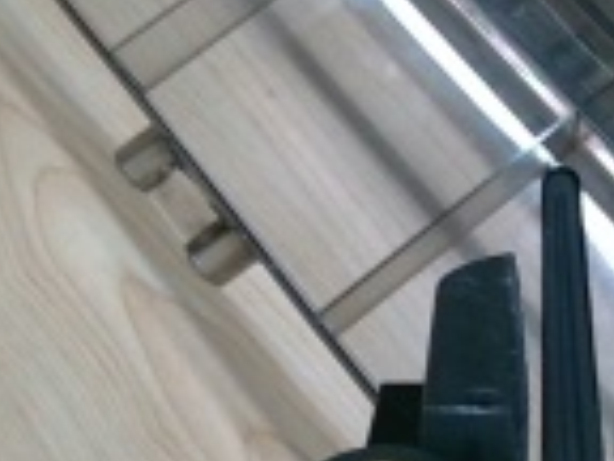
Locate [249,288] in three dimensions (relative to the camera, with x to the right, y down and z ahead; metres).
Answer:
(-0.015, 0.016, 0.264)

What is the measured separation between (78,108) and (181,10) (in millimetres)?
43

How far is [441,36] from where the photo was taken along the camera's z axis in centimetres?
28.6

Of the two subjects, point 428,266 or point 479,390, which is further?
point 428,266

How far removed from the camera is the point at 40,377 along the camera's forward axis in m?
0.26

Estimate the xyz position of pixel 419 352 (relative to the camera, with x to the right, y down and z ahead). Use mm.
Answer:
(31, 33, 250)

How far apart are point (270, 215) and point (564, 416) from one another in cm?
19.2

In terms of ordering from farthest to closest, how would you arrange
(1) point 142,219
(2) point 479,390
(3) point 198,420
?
(1) point 142,219, (3) point 198,420, (2) point 479,390

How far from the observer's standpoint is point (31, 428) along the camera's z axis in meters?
0.26

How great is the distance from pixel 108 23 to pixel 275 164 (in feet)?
0.23

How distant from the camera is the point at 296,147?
0.912 feet

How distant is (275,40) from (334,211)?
60 mm

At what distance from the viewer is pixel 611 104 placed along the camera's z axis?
0.712ft

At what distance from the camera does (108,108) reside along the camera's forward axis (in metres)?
0.29

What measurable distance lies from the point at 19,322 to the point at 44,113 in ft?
0.21

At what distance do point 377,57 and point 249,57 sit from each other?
39 mm

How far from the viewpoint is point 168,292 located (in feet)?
0.88

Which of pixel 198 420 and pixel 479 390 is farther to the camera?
pixel 198 420

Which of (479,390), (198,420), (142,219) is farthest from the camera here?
(142,219)

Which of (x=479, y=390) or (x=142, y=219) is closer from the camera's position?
(x=479, y=390)

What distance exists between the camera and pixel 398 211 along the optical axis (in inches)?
10.47

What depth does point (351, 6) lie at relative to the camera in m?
0.29

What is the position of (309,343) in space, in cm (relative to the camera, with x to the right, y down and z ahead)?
(0.2, 3.1, 25.6)
